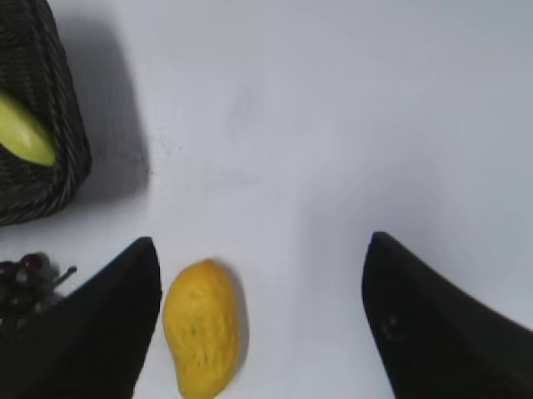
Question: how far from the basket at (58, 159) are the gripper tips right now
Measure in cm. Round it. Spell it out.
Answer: Twenty-two centimetres.

